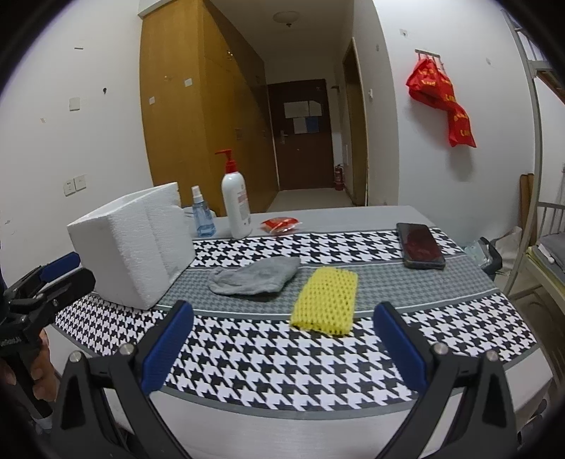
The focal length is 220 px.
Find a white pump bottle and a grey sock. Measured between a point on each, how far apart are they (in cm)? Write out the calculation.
White pump bottle: pixel (236, 205), depth ≈ 44.9 cm
Grey sock: pixel (256, 276), depth ≈ 32.1 cm
Gap in the image plane ≈ 14.2 cm
Depth gap = 44.9 - 32.1 = 12.8 cm
Straight-line distance = √(gap in the image plane² + depth gap²) = √(14.2² + 12.8²) = 19.1 cm
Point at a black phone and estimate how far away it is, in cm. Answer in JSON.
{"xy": [420, 245], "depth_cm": 33.6}
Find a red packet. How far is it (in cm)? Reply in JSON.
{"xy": [281, 224], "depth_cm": 47.0}
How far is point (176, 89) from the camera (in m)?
1.174
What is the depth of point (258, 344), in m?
0.224
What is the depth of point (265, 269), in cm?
32.2
